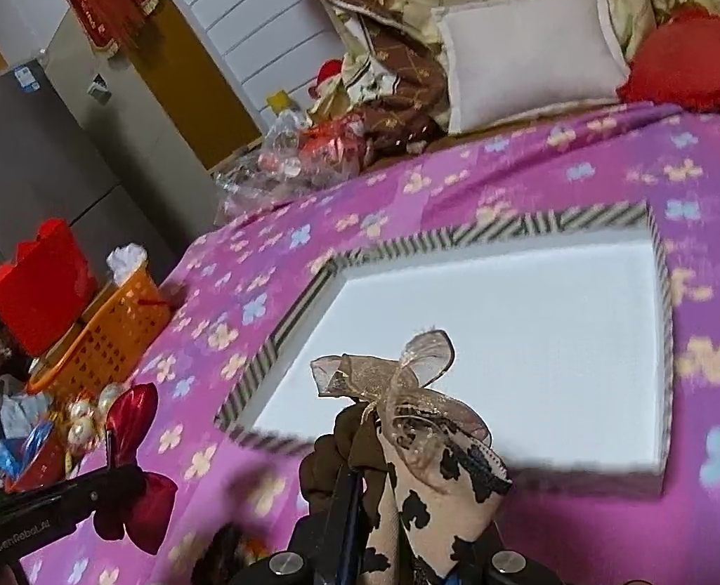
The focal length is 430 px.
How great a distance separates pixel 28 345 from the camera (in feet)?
1.95

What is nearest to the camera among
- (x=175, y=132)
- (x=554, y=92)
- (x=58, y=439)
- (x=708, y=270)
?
(x=708, y=270)

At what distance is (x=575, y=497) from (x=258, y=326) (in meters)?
0.42

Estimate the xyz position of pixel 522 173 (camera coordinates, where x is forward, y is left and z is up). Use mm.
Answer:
(496, -195, 153)

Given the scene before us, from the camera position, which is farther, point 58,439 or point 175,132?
point 175,132

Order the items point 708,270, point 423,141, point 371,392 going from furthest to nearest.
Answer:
point 423,141 > point 708,270 > point 371,392

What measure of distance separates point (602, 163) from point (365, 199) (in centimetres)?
37.9

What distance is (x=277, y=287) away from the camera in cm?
55.7

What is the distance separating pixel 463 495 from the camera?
0.08 meters

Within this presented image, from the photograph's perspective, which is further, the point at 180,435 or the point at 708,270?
the point at 180,435

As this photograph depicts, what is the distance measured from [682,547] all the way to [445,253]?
31.8cm

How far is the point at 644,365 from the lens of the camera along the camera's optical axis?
0.22 m

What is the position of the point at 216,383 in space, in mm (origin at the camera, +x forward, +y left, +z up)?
(473, 167, -100)

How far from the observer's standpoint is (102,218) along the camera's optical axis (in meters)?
1.36

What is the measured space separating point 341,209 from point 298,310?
0.34 metres

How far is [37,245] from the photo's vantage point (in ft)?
1.88

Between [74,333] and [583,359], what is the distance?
73.3 cm

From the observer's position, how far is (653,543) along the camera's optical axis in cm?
13.9

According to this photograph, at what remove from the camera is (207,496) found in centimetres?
32.4

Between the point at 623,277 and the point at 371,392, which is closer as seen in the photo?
the point at 371,392

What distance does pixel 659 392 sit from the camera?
195mm

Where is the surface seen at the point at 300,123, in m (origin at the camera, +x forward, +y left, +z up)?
(1.117, 0.162, 0.467)

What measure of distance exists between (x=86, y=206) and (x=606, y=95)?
5.157ft
